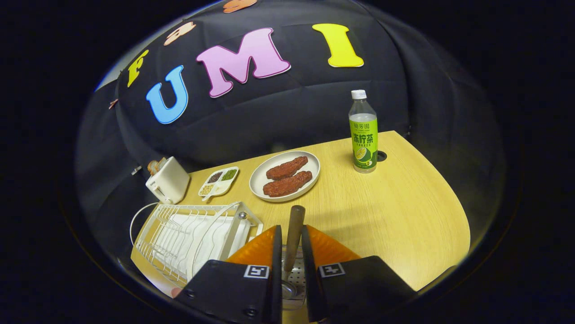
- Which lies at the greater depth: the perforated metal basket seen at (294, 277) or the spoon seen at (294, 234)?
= perforated metal basket
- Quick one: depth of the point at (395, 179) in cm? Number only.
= 27
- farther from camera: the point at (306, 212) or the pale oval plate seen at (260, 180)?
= pale oval plate seen at (260, 180)
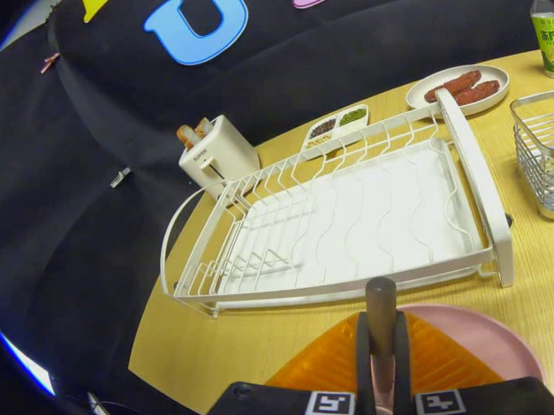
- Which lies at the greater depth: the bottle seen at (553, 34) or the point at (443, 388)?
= bottle seen at (553, 34)
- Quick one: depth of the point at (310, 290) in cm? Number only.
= 27
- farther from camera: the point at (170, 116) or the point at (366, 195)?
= point at (170, 116)
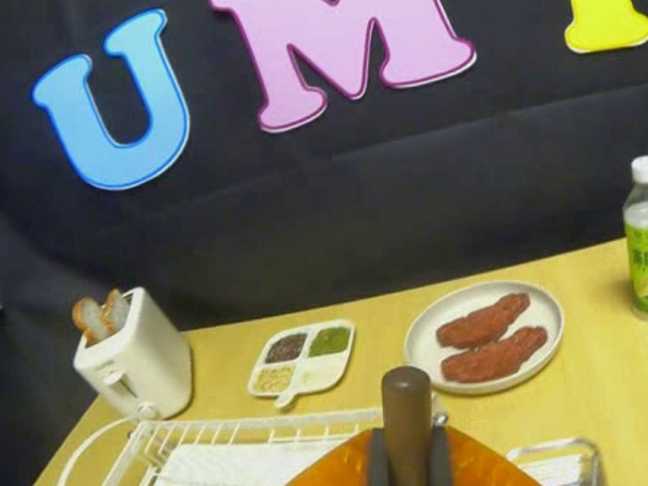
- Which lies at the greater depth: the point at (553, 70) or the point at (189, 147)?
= point at (189, 147)
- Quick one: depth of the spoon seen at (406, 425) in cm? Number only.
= 12
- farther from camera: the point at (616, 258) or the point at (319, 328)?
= point at (319, 328)
